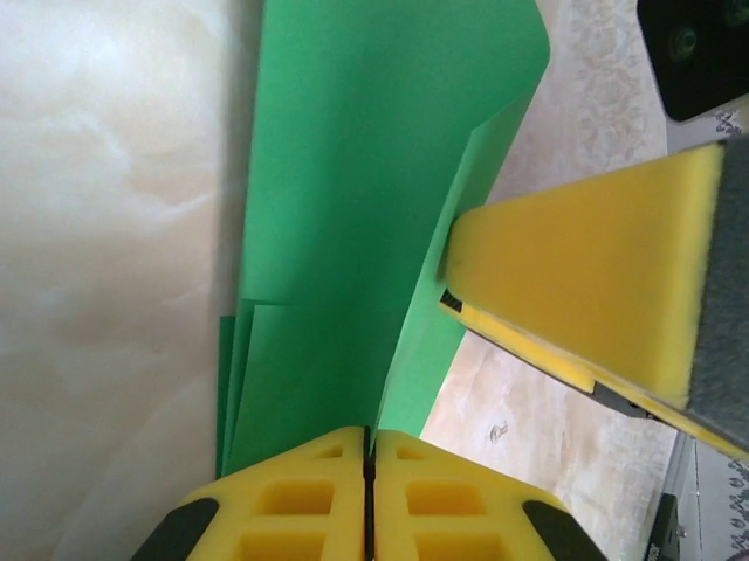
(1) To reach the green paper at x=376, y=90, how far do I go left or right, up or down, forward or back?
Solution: right: 0.001 meters, up: 0.066 meters, forward: 0.033 meters
